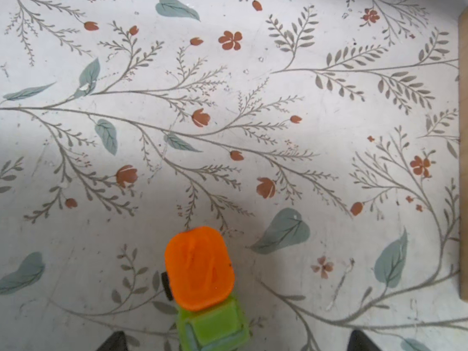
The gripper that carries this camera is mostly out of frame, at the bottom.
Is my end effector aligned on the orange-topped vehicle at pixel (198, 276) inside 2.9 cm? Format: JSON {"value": true}
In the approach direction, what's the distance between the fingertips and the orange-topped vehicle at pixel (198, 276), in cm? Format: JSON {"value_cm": 2.1}
